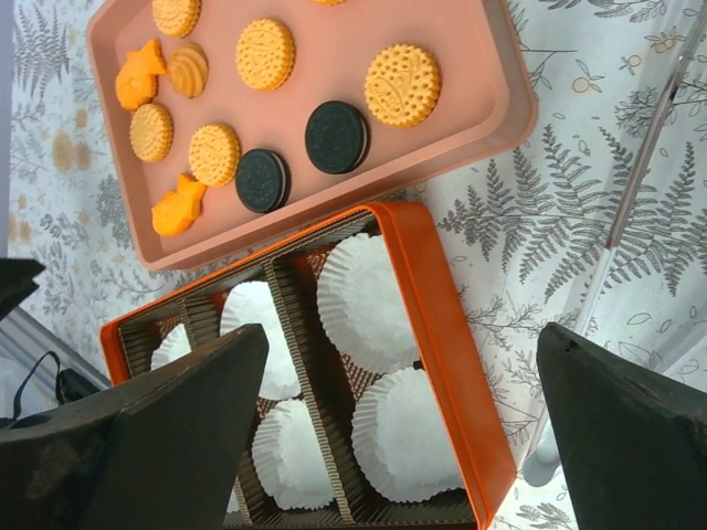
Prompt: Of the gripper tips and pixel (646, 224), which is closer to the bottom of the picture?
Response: the gripper tips

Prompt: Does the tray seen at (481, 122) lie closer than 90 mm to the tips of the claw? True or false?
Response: false

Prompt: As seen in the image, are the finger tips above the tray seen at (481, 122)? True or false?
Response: false

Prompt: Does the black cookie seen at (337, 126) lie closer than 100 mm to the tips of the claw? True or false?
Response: false

